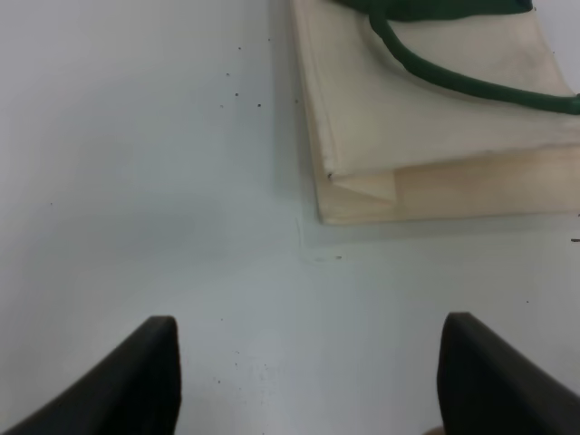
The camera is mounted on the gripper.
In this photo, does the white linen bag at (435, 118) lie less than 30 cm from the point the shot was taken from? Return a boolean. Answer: false
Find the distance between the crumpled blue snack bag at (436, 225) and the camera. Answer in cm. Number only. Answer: no crumpled blue snack bag in view
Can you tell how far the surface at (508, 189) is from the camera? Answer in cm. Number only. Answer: 43.7
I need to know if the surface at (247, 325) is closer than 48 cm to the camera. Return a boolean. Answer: true
